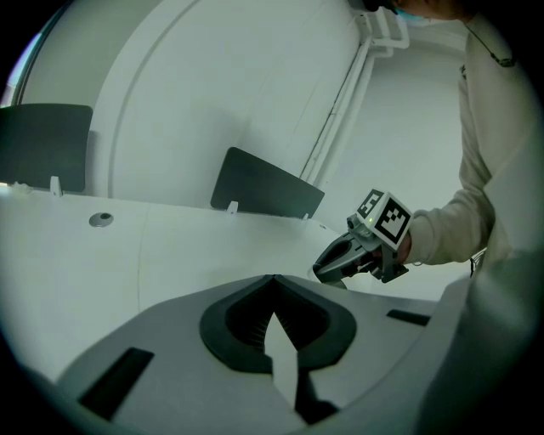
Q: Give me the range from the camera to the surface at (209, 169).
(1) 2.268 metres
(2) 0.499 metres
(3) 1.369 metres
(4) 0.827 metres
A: 2
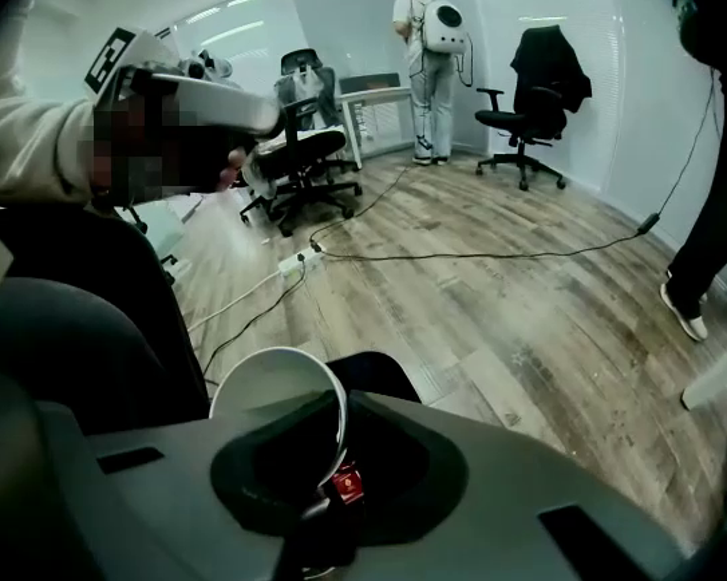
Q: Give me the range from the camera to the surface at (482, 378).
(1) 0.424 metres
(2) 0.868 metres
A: 1
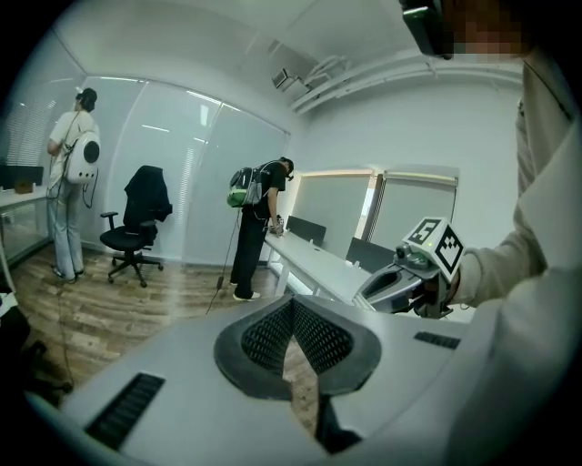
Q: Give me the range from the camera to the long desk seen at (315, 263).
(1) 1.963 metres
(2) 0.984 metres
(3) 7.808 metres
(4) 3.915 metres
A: 2
